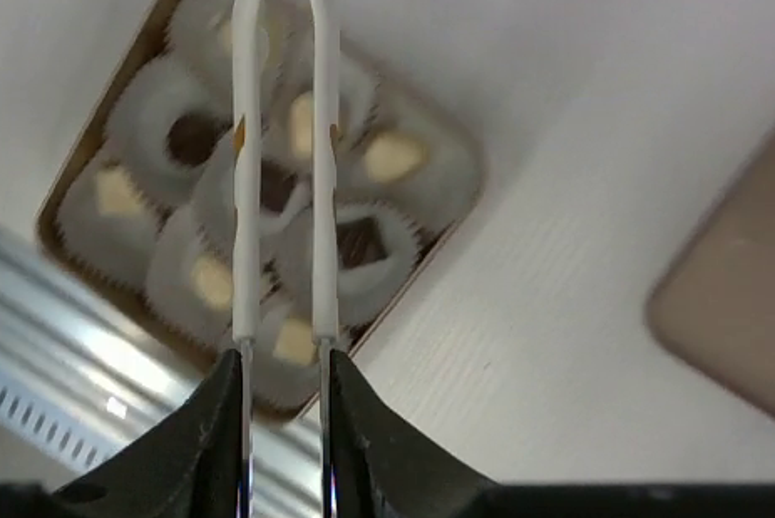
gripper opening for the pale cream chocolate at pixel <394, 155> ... 3 centimeters
